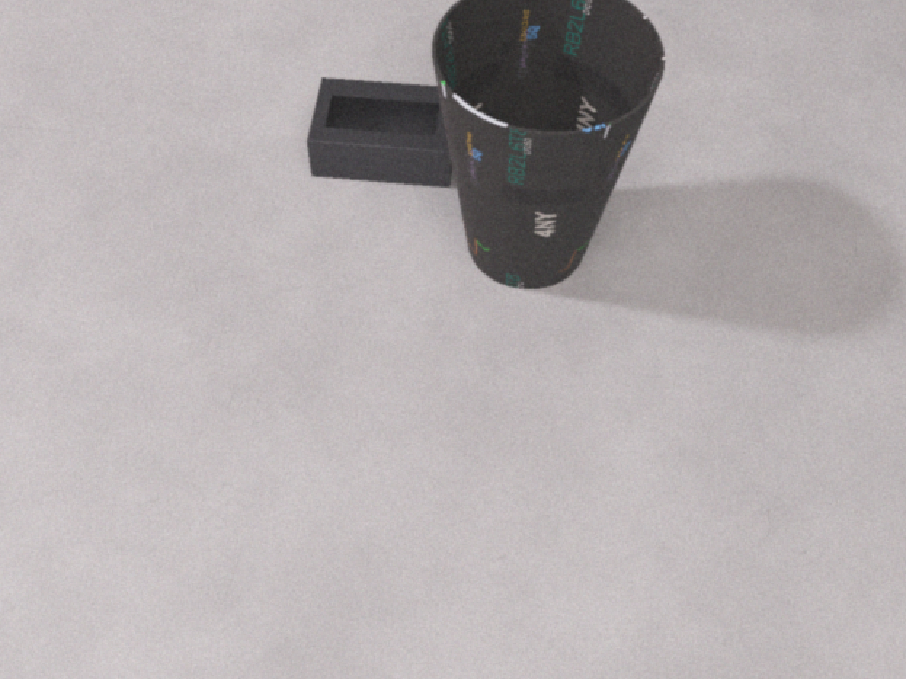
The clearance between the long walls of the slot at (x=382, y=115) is 22 millimeters.
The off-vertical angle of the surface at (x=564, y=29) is 8 degrees.
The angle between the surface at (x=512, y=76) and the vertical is 8 degrees.
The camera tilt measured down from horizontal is 57 degrees.
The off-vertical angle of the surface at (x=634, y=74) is 8 degrees.
